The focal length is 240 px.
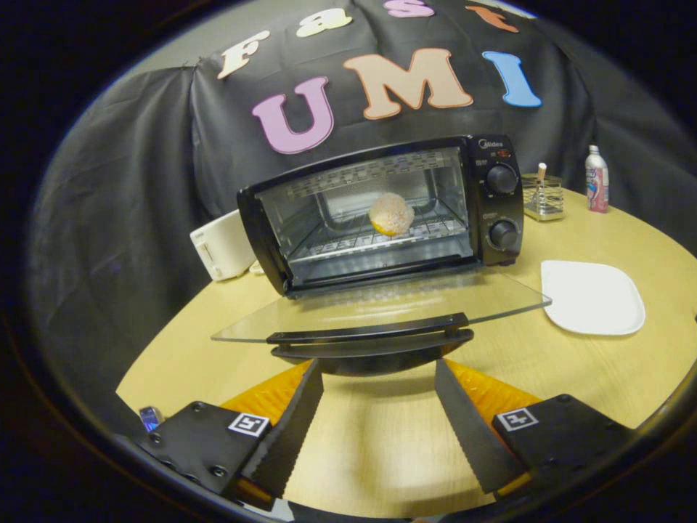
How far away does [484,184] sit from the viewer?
0.688 ft

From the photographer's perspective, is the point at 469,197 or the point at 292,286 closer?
the point at 469,197

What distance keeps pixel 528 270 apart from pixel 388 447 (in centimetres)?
28.9

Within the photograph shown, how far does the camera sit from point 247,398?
0.09 m

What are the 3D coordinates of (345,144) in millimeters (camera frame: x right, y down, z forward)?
(-22, -409, 649)

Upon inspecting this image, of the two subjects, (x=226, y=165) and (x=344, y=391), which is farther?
(x=226, y=165)

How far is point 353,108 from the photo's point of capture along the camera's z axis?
0.58 m

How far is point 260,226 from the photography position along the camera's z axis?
27.0 centimetres

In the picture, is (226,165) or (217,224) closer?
(217,224)

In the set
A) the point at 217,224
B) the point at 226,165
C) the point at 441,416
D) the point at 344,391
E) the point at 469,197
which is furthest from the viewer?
the point at 226,165

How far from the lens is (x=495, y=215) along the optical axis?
224 millimetres

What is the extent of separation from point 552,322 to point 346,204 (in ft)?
1.32

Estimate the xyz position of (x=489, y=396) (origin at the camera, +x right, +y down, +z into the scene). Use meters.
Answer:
(0.062, 0.071, 0.076)

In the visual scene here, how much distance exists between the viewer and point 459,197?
0.837 ft

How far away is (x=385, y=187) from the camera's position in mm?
429

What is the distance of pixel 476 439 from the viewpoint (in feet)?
0.18

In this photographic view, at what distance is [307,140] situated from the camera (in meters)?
0.67

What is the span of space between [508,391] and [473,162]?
23.5 cm

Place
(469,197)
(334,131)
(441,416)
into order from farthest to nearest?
1. (334,131)
2. (469,197)
3. (441,416)

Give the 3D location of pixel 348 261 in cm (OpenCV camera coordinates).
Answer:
(-0.1, 0.1, 33.5)

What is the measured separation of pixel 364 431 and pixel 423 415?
0.05 m

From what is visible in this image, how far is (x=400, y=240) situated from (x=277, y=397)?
250 millimetres

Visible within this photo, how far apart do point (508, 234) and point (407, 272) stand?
0.13 m
